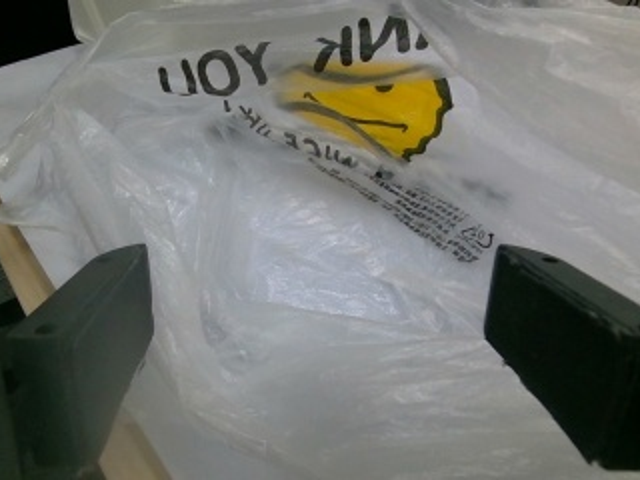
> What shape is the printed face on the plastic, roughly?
Round, with a wavy edge
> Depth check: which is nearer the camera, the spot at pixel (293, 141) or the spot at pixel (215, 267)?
the spot at pixel (215, 267)
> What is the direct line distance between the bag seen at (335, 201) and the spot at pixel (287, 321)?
75mm
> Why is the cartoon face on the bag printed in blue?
It isn't blue; it's yellow.
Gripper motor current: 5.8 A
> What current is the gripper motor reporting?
5.8 A
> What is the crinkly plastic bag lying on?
A white surface
